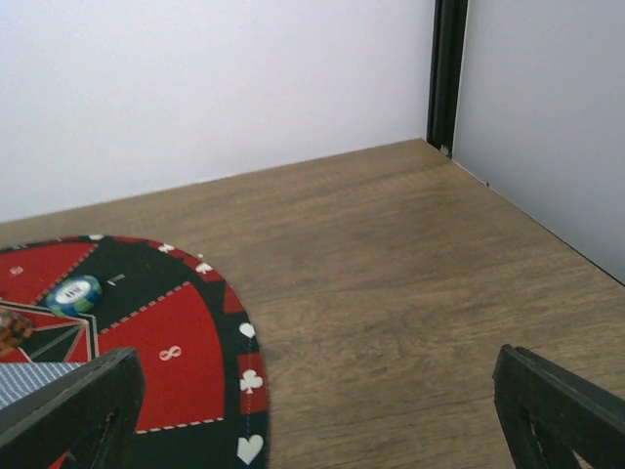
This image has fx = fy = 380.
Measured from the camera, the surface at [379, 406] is 21 centimetres away.
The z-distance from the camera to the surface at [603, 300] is 26 centimetres.
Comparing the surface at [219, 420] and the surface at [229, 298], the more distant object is the surface at [229, 298].
